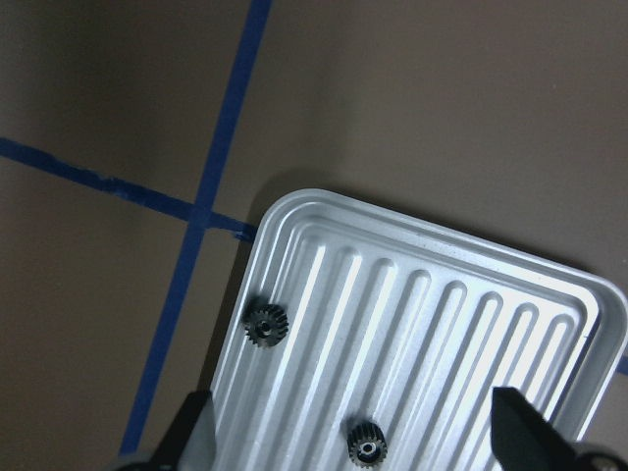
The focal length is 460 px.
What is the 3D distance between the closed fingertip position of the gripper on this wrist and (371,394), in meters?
0.104

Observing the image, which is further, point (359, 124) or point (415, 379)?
point (415, 379)

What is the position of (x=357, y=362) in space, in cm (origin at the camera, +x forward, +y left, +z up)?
(25.4, -2.3, -7.1)

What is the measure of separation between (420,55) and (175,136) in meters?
0.131

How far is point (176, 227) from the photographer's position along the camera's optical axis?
0.247 m

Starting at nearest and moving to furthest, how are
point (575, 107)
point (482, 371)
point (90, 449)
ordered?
point (575, 107) → point (482, 371) → point (90, 449)

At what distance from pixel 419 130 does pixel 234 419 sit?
0.191 m

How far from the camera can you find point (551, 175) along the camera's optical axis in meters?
0.232

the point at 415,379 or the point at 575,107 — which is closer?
the point at 575,107

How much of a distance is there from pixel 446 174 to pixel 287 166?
82mm

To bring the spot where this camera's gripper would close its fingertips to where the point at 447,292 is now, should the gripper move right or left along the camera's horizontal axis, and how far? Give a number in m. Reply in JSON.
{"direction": "right", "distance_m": 0.059}

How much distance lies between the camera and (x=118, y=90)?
235 millimetres

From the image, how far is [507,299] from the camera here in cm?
24.2

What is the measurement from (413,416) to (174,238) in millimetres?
166

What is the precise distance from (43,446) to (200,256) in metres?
0.159

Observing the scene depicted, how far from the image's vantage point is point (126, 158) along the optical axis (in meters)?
0.242

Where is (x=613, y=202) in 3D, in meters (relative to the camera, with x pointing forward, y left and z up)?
(0.233, -0.152, 0.017)

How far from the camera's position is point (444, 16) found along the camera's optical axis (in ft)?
0.726

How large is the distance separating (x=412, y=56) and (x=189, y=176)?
129mm

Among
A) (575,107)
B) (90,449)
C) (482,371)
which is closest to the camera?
(575,107)

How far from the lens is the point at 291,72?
0.753ft

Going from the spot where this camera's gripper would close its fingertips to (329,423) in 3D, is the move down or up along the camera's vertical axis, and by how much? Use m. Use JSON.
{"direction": "down", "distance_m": 0.050}

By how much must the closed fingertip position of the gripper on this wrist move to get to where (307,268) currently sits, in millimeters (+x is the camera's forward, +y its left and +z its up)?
(85, 16, 40)

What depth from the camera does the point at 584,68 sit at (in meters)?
0.222

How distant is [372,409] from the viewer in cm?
25.9

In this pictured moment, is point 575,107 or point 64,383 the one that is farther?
point 64,383

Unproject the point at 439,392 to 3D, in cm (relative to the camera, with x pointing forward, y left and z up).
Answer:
(25.4, -6.9, -8.7)
